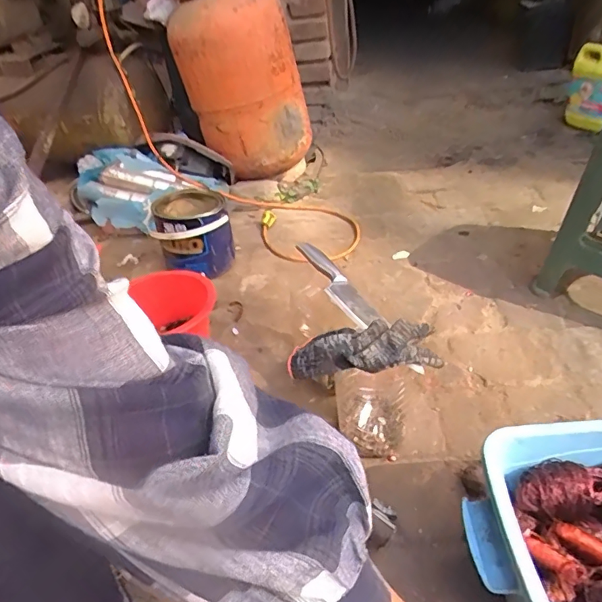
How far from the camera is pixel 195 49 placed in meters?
1.20

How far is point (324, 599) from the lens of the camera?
0.25m

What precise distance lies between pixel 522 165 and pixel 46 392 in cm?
141.5

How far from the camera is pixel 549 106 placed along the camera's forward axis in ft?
4.98

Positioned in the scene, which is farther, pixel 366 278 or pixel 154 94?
pixel 154 94

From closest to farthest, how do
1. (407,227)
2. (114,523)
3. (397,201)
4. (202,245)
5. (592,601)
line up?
(114,523) < (592,601) < (202,245) < (407,227) < (397,201)

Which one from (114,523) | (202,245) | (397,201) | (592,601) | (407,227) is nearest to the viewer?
(114,523)

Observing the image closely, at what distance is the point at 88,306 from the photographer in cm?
21.2

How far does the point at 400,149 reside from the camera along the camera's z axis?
1.56 m

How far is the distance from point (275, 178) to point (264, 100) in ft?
0.71

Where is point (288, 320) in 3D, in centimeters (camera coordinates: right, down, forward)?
(-2.4, 3.6, 91.3)

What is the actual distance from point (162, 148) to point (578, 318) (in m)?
1.04

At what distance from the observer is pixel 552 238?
3.307 ft

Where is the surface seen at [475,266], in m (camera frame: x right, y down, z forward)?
(0.362, -0.071, 1.003)

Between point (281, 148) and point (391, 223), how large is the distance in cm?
39.4

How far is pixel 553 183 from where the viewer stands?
118.2 cm

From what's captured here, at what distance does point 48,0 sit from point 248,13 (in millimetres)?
622

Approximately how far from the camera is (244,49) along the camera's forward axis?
3.834ft

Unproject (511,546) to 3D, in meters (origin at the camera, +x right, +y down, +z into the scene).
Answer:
(0.178, 0.208, 0.409)

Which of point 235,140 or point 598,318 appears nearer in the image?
point 598,318

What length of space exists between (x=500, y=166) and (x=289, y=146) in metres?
0.59

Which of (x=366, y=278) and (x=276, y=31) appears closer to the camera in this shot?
(x=366, y=278)

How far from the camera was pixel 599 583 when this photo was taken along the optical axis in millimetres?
413
